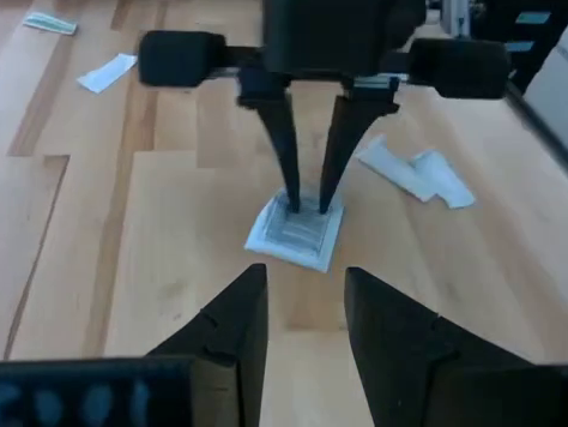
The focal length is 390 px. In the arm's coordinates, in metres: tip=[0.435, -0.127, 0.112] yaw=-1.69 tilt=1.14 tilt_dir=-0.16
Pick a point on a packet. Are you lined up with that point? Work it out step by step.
Packet: pixel (296, 230)
Going straight down, the gripper lands at: (280, 402)
Error right in the image ≈ 0.011 m
Error up in the image ≈ 0.097 m
Image right, in the arm's axes = (cos(yaw), sin(yaw)) = (cos(-1.69), sin(-1.69)) = (-0.119, -0.993)
Image up, in the arm's axes = (-sin(yaw), cos(yaw)) = (0.993, -0.119)
Move = error right × image right + error up × image up = 0.011 × (-0.119, -0.993) + 0.097 × (0.993, -0.119) = (0.095, -0.022) m
Target = tip + move = (0.435, -0.127) + (0.095, -0.022) = (0.530, -0.149) m
Distance to move = √(0.095² + (-0.022)²) = 0.098 m
Lined up (within 0.02 m)? 0.098 ≥ 0.02, so no
